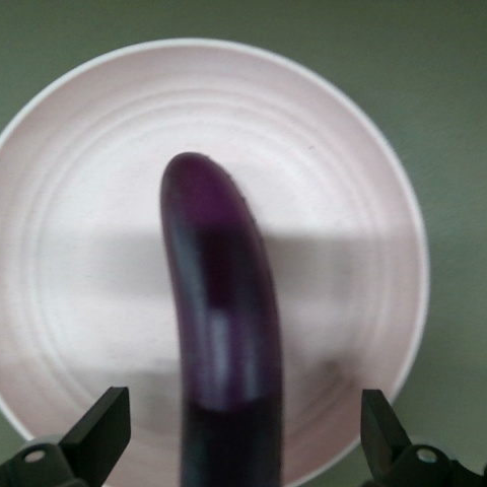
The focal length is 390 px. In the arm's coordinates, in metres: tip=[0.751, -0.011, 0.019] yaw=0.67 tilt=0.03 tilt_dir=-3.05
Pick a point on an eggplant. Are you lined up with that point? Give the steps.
Eggplant: pixel (217, 324)
Where the gripper would land: (247, 396)
Offset right in the picture ≈ -0.008 m
Offset up in the picture ≈ 0.036 m
Picture right, in the arm's axes = (cos(yaw), sin(yaw)) = (cos(0.67), sin(0.67)) = (0.784, 0.621)
Picture up, in the arm's axes = (-sin(yaw), cos(yaw)) = (-0.621, 0.784)
Move = offset right × picture right + offset up × picture up = -0.008 × (0.784, 0.621) + 0.036 × (-0.621, 0.784) = (-0.029, 0.023) m
Goal = tip + move = (0.751, -0.011) + (-0.029, 0.023) = (0.722, 0.012) m
Distance to move = √((-0.029)² + 0.023²) = 0.037 m
Lined up (within 0.02 m)? 0.037 ≥ 0.02, so no
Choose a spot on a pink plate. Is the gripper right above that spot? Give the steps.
Pink plate: pixel (350, 203)
Where the gripper would land: (247, 396)
Offset right in the picture ≈ 0.048 m
Offset up in the picture ≈ 0.081 m
Picture right, in the arm's axes = (cos(yaw), sin(yaw)) = (cos(0.67), sin(0.67)) = (0.784, 0.621)
Picture up, in the arm's axes = (-sin(yaw), cos(yaw)) = (-0.621, 0.784)
Move = offset right × picture right + offset up × picture up = 0.048 × (0.784, 0.621) + 0.081 × (-0.621, 0.784) = (-0.013, 0.093) m
Goal = tip + move = (0.751, -0.011) + (-0.013, 0.093) = (0.738, 0.082) m
Distance to move = √((-0.013)² + 0.093²) = 0.094 m
Lined up (within 0.02 m)? 0.094 ≥ 0.02, so no
